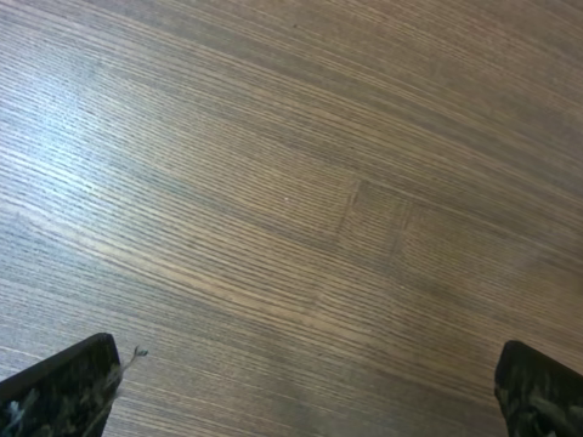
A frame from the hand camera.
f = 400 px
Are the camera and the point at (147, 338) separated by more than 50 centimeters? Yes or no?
no

